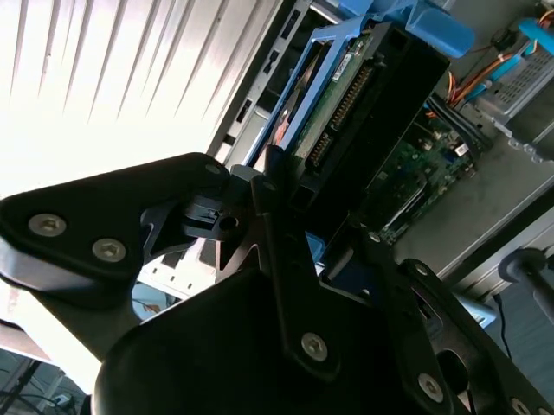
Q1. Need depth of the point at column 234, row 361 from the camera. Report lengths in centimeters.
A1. 6.4 centimeters

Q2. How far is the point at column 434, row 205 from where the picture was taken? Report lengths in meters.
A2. 0.557 meters

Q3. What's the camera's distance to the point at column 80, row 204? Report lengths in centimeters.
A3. 7.7 centimeters

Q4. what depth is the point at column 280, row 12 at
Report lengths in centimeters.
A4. 29.6 centimeters

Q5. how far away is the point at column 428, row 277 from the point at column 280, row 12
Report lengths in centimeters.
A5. 26.7 centimeters

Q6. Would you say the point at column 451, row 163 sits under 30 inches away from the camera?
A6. yes

